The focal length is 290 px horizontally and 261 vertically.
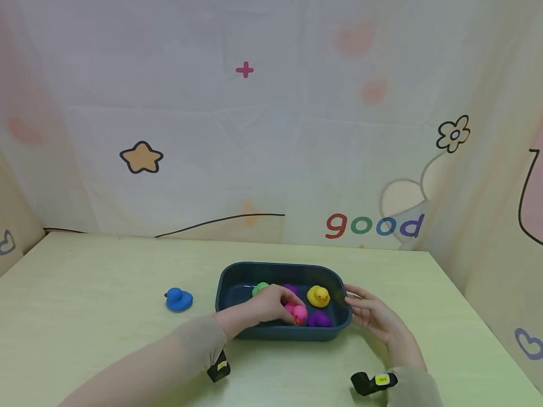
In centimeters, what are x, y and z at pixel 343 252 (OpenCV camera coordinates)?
(19.3, 14.7, 77.7)

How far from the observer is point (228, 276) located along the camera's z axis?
1.937 feet

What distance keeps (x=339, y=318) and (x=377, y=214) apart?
1.042ft

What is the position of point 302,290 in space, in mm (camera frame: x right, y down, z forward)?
(68, 213, 640)

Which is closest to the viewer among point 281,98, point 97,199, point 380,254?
point 281,98

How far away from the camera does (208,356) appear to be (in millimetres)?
393

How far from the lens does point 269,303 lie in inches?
18.97

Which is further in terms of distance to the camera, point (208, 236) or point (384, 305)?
point (208, 236)

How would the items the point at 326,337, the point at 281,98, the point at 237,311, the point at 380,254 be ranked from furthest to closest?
the point at 380,254, the point at 281,98, the point at 326,337, the point at 237,311

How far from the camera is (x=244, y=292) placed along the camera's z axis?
616 millimetres

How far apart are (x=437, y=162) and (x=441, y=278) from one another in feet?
1.022

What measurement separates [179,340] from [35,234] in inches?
22.76

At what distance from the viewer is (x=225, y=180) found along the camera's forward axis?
2.275 ft

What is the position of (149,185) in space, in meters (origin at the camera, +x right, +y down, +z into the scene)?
(-0.292, -0.049, 0.687)

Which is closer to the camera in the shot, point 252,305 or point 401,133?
point 252,305

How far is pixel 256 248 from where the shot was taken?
0.771 meters

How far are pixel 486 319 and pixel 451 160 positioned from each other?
1.289 feet

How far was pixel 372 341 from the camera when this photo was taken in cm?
51.7

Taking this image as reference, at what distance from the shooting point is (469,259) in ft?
2.312

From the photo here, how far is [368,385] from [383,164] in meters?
0.495

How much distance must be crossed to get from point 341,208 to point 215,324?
1.488 ft

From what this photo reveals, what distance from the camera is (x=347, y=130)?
65.6 cm

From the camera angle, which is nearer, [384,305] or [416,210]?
[384,305]
